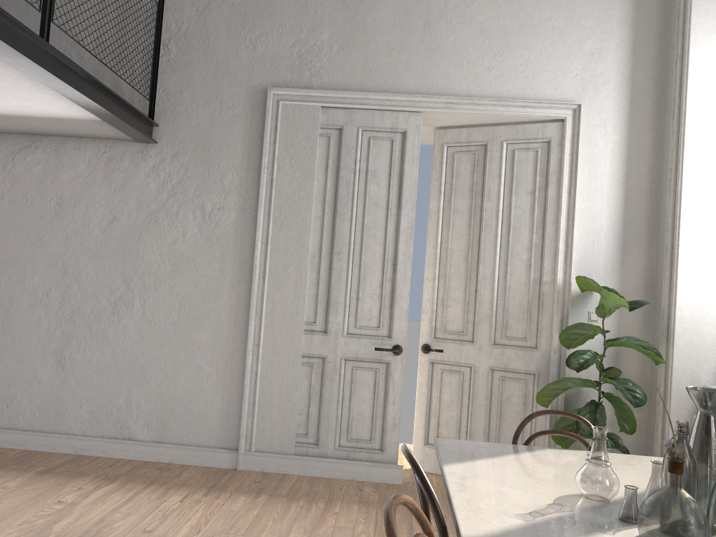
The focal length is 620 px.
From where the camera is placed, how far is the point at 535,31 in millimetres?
4719

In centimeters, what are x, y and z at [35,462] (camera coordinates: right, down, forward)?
(-233, 136, 448)

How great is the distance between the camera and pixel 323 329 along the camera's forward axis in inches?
187

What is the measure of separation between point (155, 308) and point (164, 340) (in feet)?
0.85

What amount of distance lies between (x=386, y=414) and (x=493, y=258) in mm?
1468

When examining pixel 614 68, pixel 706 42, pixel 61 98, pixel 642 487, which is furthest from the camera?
pixel 614 68

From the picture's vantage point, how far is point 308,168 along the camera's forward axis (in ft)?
15.7

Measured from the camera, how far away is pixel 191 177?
4836 millimetres

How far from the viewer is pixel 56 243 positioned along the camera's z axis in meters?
4.88

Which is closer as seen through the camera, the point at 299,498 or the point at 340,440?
the point at 299,498

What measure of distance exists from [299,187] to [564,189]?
200cm

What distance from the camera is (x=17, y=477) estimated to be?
4117 mm

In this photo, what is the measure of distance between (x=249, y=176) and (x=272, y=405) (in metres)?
1.77

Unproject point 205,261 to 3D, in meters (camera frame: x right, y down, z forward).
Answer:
(-1.18, -0.09, 4.80)

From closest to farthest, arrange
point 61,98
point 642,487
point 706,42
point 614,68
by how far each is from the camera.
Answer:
point 642,487
point 61,98
point 706,42
point 614,68

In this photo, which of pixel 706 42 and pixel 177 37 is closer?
pixel 706 42

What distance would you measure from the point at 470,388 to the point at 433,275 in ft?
3.11

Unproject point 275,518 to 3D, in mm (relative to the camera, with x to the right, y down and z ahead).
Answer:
(-497, 1468, 3721)

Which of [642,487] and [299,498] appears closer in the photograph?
[642,487]

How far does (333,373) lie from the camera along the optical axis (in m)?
4.72

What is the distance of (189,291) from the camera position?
4.80m

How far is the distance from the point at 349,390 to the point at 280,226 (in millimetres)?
1366

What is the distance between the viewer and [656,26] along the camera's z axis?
4662 mm
